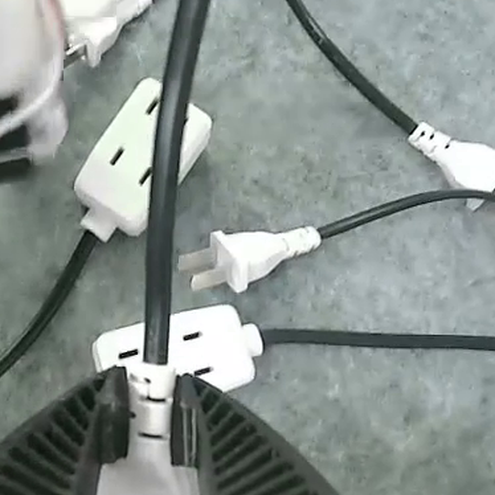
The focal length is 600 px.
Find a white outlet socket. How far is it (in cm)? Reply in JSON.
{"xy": [193, 348], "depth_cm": 19.3}
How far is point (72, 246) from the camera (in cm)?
22.4
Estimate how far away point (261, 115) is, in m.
0.24
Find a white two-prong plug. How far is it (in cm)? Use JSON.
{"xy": [144, 485], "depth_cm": 13.1}
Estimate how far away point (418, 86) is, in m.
0.25
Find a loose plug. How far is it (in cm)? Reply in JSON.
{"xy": [249, 256], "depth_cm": 21.2}
